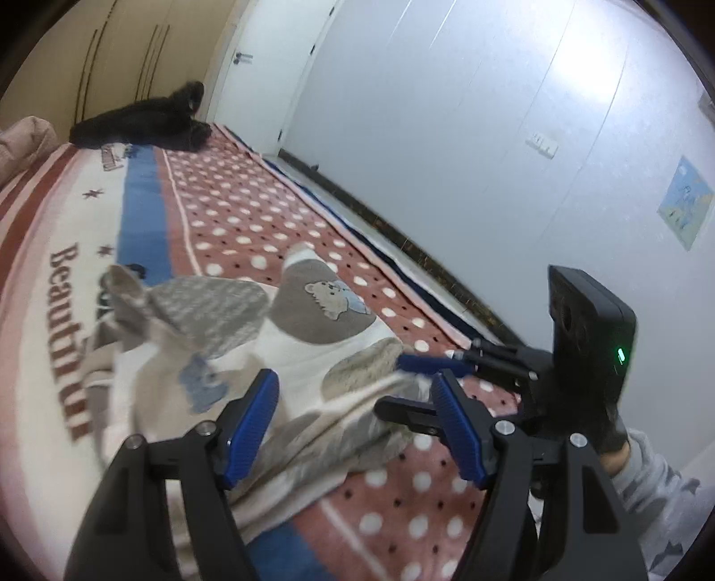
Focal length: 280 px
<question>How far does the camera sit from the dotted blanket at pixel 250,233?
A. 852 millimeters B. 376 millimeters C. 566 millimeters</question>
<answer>B. 376 millimeters</answer>
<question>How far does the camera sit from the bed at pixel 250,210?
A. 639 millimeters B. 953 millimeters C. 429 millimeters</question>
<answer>C. 429 millimeters</answer>
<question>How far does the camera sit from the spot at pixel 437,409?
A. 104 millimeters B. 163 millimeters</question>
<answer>A. 104 millimeters</answer>
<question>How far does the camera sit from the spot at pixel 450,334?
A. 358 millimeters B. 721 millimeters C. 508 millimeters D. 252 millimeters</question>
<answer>A. 358 millimeters</answer>
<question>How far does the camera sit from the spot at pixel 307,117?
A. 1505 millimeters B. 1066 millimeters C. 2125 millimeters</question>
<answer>C. 2125 millimeters</answer>
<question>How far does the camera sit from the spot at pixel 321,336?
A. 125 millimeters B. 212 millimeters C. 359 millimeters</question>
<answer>B. 212 millimeters</answer>
